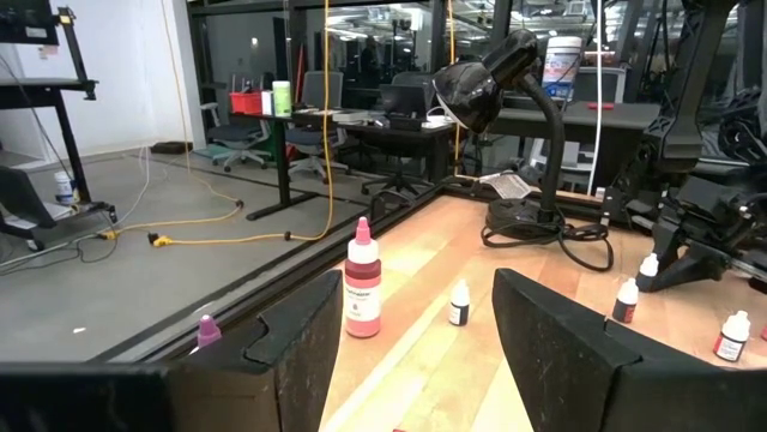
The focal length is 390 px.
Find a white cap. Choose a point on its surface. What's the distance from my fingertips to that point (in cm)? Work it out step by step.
Where the fingertips would meet: pixel (423, 288), depth ≈ 11.0 cm
White cap: pixel (736, 329), depth ≈ 35.4 cm
Forward = object depth - fingertip depth = 35.4 - 11.0 = 24.4 cm
Right of the fingertips ≈ 31.2 cm
Down from the fingertips ≈ 8.2 cm
Total distance = √(forward² + right² + down²) = √(24.4² + 31.2² + 8.2²) = 40.4 cm
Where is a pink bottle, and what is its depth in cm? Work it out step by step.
Location: (363, 263)
Edge pixels: (362, 217), (362, 336)
Span in pixels = 336 - 217 = 119 px
Actual span ≈ 11.7 cm
Distance = focal length × actual span / span in pixels = 390 × 11.7 / 119 = 38.3 cm
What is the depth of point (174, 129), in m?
4.55
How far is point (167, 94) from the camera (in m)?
4.39
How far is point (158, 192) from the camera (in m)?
3.41
